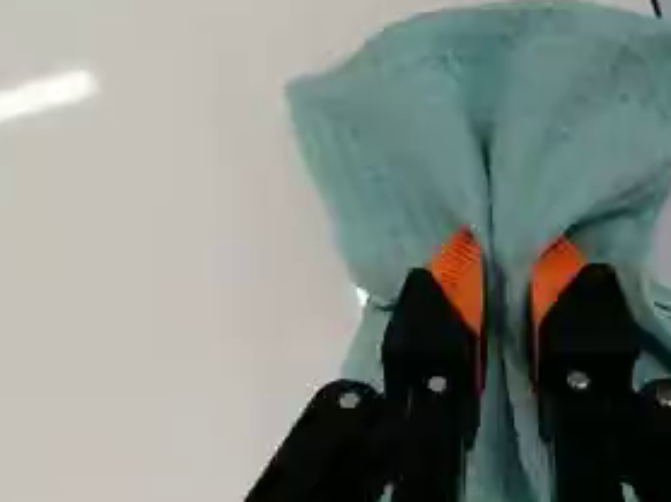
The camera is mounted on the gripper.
Along the viewing direction, how far away is the spot at pixel (73, 264)? Answer in a sentence.

In camera coordinates, the spot at pixel (73, 264) has a depth of 278 millimetres.

Along the viewing direction, how far away is the spot at pixel (331, 295)? Answer in a sentence.

In camera coordinates, the spot at pixel (331, 295) has a depth of 247 millimetres.

Along the viewing direction, how far away is the spot at pixel (457, 389)? Answer in a sentence.

In camera coordinates, the spot at pixel (457, 389) has a depth of 129 millimetres.

Along the viewing direction, how far away is the spot at pixel (240, 467)? Answer in a sentence.

In camera coordinates, the spot at pixel (240, 467) has a depth of 262 millimetres.

